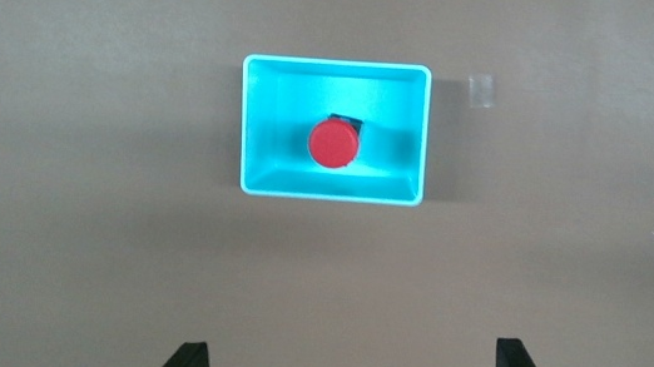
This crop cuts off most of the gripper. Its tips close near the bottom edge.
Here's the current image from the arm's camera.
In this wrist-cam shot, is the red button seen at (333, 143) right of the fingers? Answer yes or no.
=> no
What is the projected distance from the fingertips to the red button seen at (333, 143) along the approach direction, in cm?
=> 21.0 centimetres
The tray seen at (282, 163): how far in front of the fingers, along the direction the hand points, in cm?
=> 29.1 centimetres
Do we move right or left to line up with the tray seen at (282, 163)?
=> left
